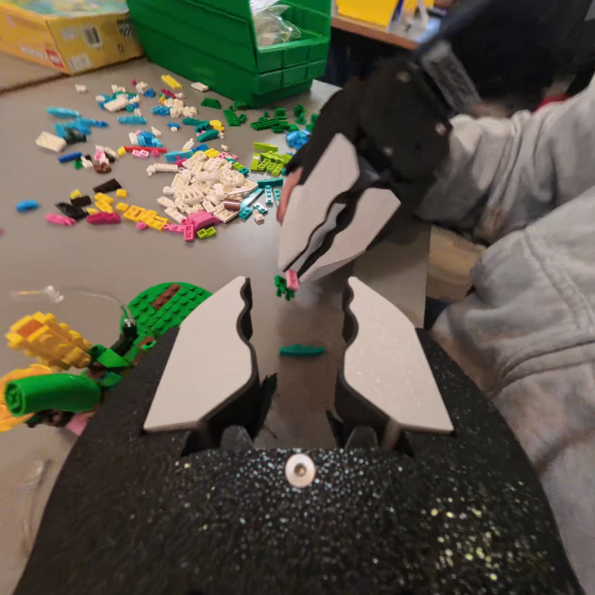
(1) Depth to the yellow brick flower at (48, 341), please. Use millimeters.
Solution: approximately 111 mm
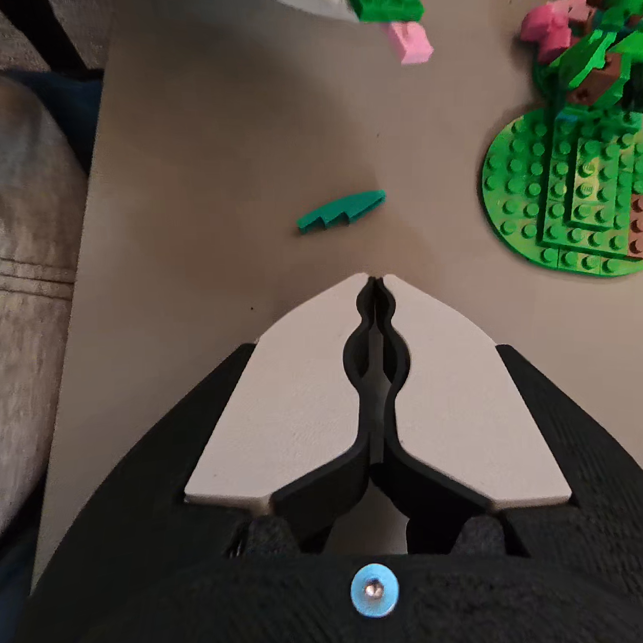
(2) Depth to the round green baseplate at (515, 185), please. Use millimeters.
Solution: approximately 142 mm
